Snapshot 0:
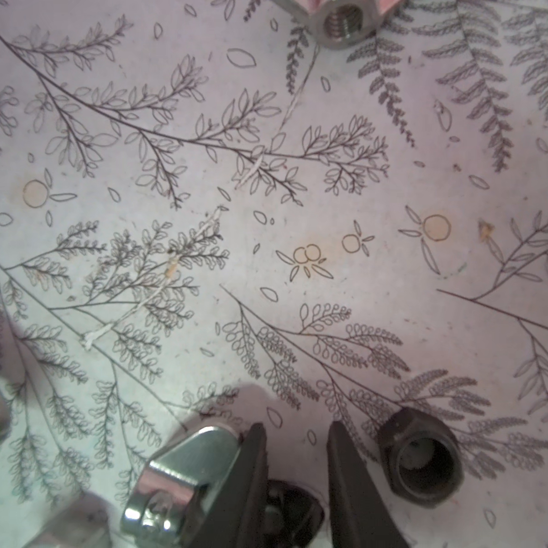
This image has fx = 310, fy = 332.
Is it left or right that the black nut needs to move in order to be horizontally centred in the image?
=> left
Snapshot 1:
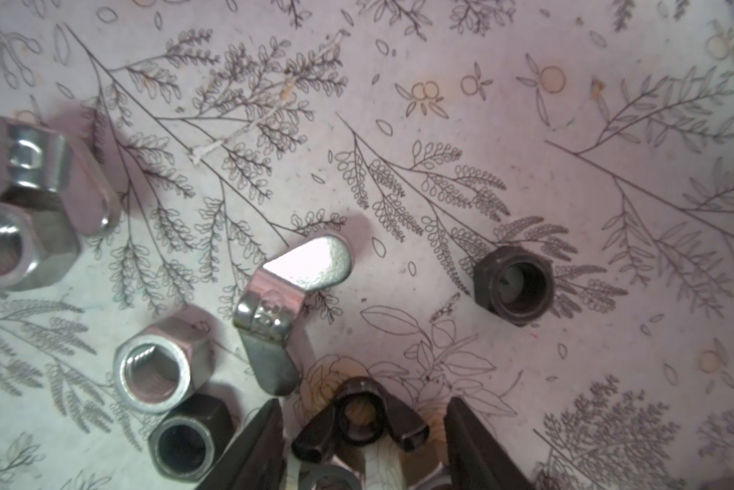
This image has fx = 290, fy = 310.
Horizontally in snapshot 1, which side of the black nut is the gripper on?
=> right
